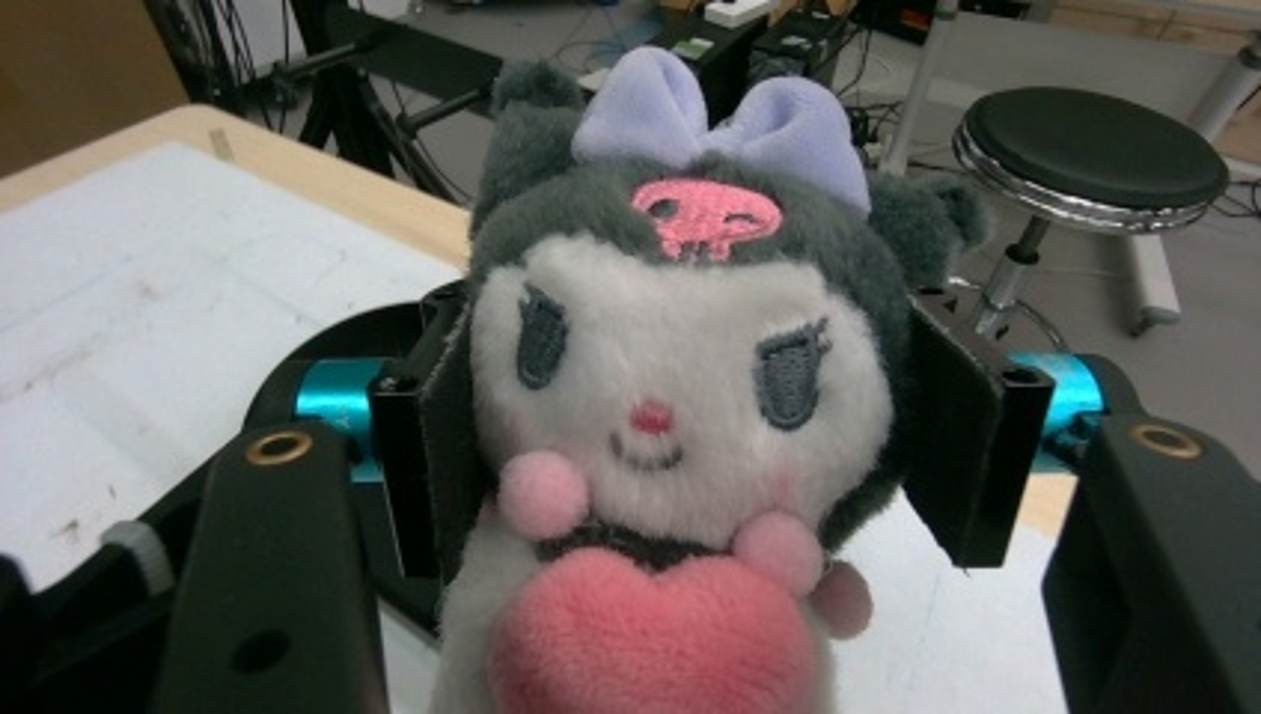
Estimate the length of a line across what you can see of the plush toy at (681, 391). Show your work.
Real size ≈ 5.9 cm
Opposite edges: (472, 374), (905, 411)
Apparent size = √((905 − 472)² + (411 − 374)²) = 435 px
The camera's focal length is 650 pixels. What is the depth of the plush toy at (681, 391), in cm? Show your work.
Distance = focal length × real size ÷ apparent size = 650 × 5.9 ÷ 435 = 8.8 cm
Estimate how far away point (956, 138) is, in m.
0.915
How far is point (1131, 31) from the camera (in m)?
1.498
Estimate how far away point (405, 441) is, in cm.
7.7
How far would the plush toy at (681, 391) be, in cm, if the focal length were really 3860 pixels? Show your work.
Distance = focal length × real size ÷ apparent size = 3860 × 5.9 ÷ 435 = 52.4 cm
